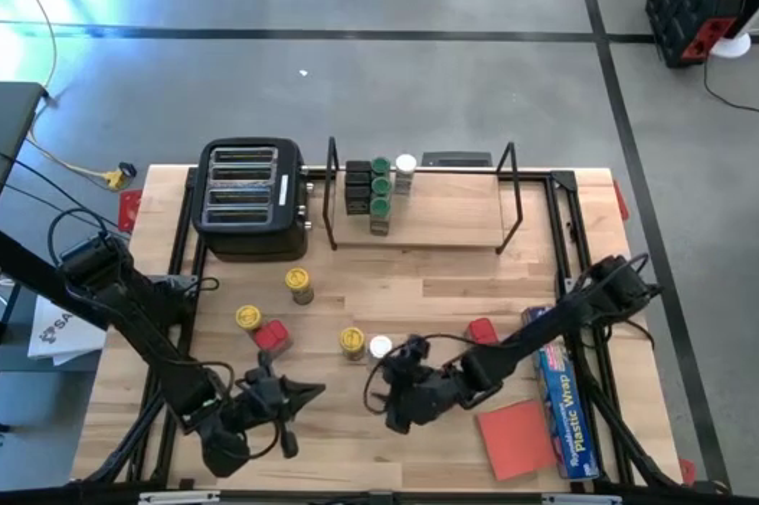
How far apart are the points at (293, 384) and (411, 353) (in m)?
0.232
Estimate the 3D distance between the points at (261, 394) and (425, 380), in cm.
28.7
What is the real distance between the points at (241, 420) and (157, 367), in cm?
15.6
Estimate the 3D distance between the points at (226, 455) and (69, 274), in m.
0.347
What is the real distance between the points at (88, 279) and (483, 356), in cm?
61.4
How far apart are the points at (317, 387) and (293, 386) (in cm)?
4.4
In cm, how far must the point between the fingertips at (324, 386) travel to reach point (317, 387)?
1.6
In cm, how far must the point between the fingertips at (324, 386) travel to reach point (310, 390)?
2.6
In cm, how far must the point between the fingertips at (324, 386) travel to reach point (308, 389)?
2.9
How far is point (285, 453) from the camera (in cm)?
71.4
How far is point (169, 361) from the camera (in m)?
0.682
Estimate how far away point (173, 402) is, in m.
0.686
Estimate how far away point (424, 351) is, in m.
0.888
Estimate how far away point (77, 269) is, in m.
0.658
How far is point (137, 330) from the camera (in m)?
0.658
